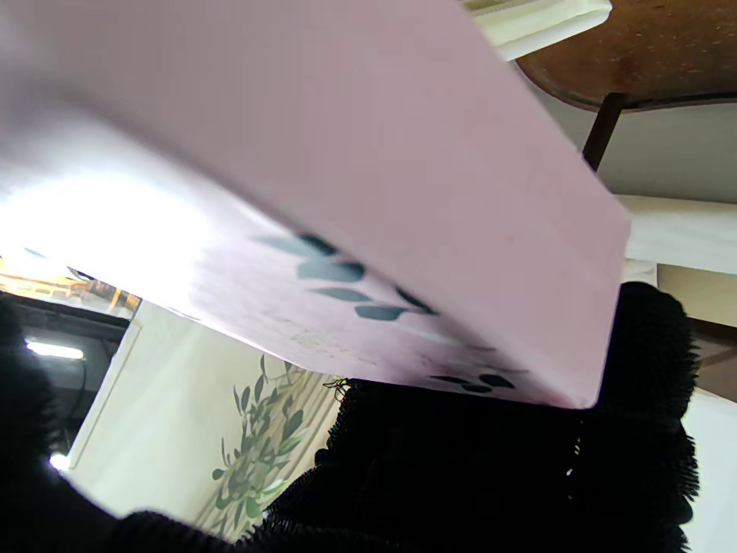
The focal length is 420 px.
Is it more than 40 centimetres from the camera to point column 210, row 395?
yes
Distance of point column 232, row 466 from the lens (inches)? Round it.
31 inches
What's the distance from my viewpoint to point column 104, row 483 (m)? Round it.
0.94 metres
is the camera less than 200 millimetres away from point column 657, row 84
no
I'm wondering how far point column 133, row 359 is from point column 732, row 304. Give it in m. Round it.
1.11 metres
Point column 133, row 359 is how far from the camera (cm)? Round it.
101 centimetres
